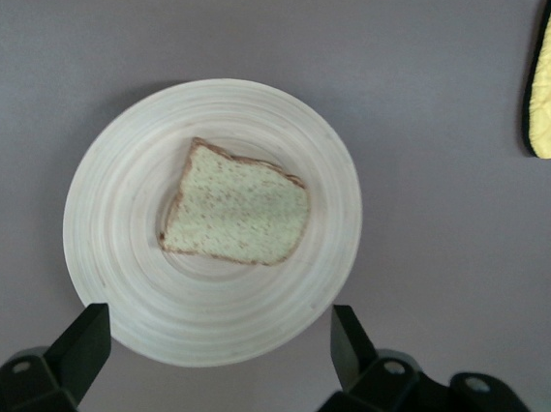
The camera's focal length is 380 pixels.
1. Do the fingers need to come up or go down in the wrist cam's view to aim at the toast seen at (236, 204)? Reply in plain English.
The gripper should go up.
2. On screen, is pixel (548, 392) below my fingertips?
Yes.
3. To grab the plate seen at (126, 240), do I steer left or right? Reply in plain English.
I'd say left.
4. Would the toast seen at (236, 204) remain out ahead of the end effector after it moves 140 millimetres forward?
Yes
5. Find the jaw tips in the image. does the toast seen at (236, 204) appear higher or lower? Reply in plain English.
The toast seen at (236, 204) is higher in the image.
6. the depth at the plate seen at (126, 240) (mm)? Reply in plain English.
I'd estimate 370 millimetres.
